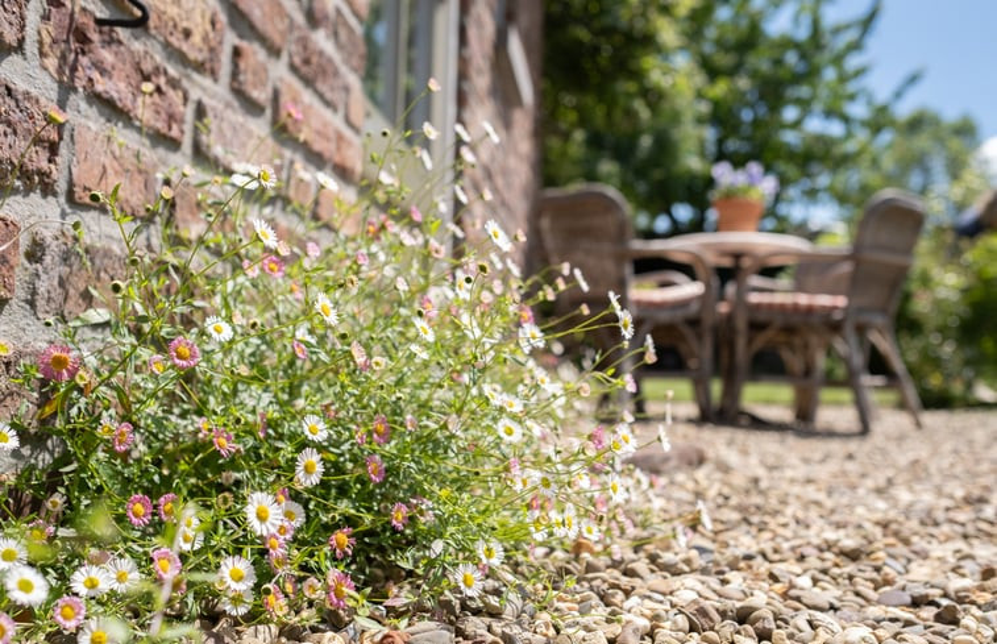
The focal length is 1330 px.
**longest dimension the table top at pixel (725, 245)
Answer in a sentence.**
Physically, the table top at pixel (725, 245) is about 2.2 ft in length.

